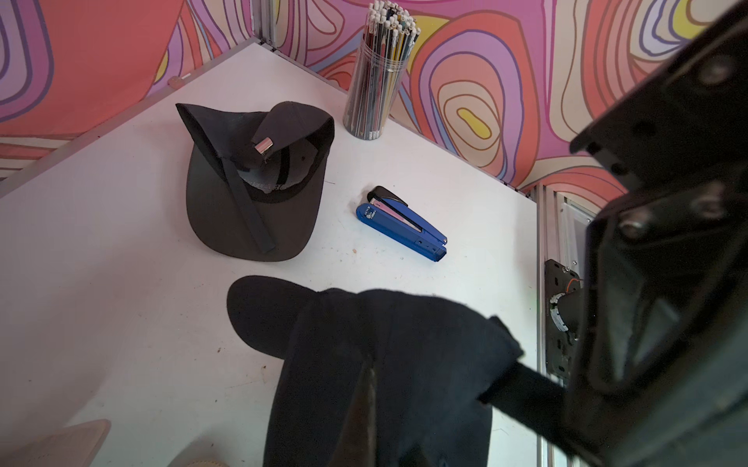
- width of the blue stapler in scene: 5.1 cm
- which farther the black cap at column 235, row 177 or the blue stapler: the blue stapler
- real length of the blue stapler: 14.4 cm
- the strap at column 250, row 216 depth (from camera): 34.8 cm
